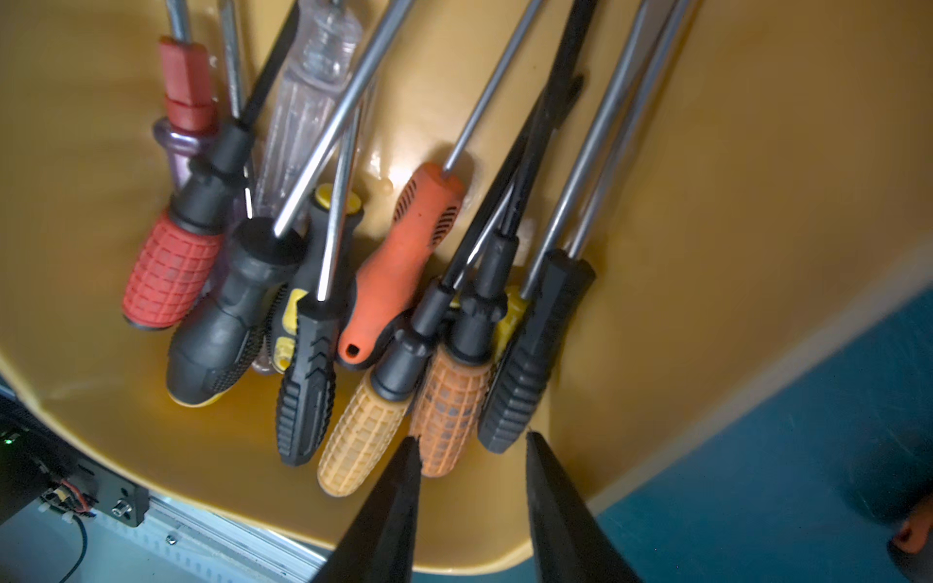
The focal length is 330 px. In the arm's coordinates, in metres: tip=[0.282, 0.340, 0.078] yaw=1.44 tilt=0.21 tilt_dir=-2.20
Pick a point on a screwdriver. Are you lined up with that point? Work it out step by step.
Screwdriver: pixel (429, 203)
Where the gripper would land: (479, 410)
Gap right in the image ≈ -0.018 m
Gap up in the image ≈ 0.066 m
Image right, in the arm's axes = (cos(yaw), sin(yaw)) = (cos(1.44), sin(1.44)) = (0.130, 0.991)
Image up, in the arm's axes = (-sin(yaw), cos(yaw)) = (-0.991, 0.130)
Move = gap right × image right + gap up × image up = -0.018 × (0.130, 0.991) + 0.066 × (-0.991, 0.130) = (-0.068, -0.009) m
Target = tip + move = (0.282, 0.340) + (-0.068, -0.009) = (0.214, 0.331) m
Length of the move = √((-0.068)² + (-0.009)²) = 0.069 m
Lined up (within 0.02 m)? 0.069 ≥ 0.02, so no
